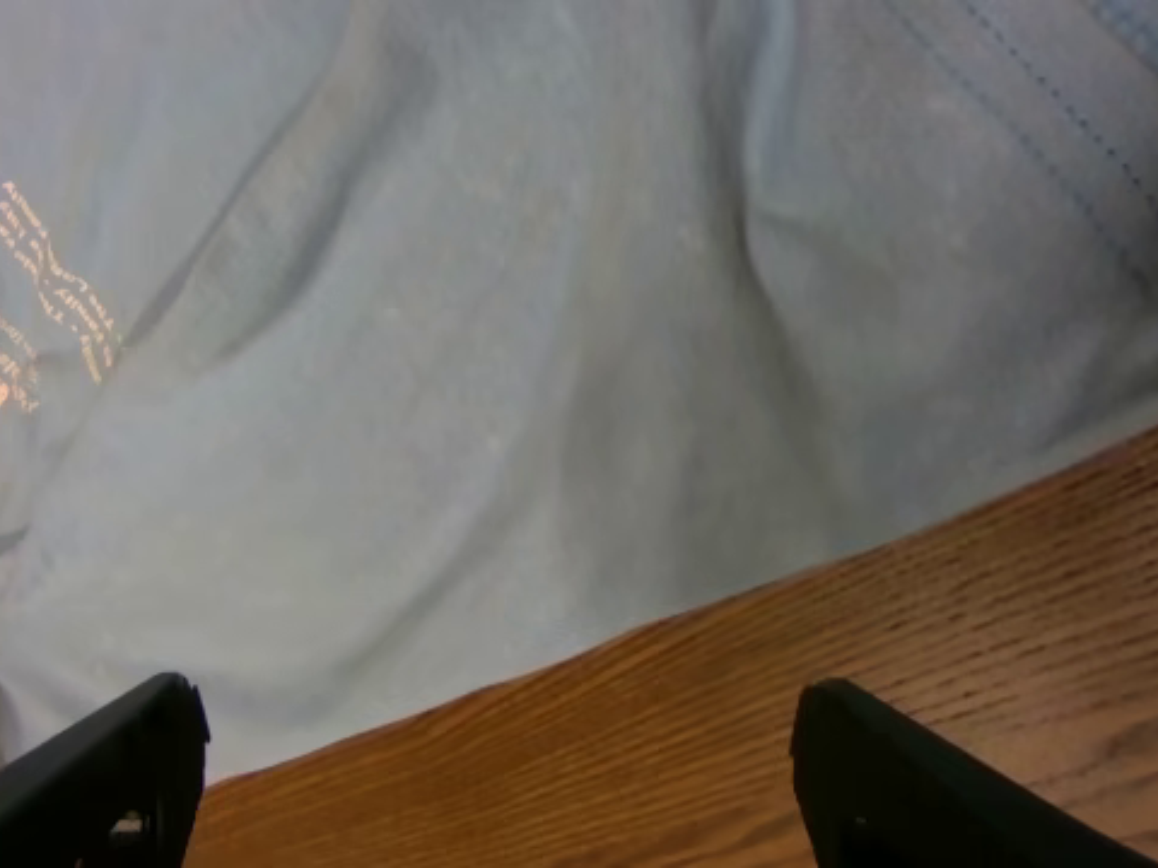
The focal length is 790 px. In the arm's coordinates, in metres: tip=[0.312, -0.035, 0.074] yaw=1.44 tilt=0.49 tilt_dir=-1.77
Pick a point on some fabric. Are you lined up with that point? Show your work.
Fabric: pixel (377, 336)
Going straight down, the gripper lands at: (686, 463)
Offset right in the image ≈ -0.079 m
Offset up in the image ≈ 0.016 m
Image right, in the arm's axes = (cos(yaw), sin(yaw)) = (cos(1.44), sin(1.44)) = (0.130, 0.991)
Image up, in the arm's axes = (-sin(yaw), cos(yaw)) = (-0.991, 0.130)
Move = offset right · image right + offset up · image up = -0.079 · (0.130, 0.991) + 0.016 · (-0.991, 0.130) = (-0.026, -0.076) m
Target = tip + move = (0.312, -0.035) + (-0.026, -0.076) = (0.286, -0.111) m
Length of the move = √((-0.026)² + (-0.076)²) = 0.080 m
Lined up (within 0.02 m)? 0.080 ≥ 0.02, so no
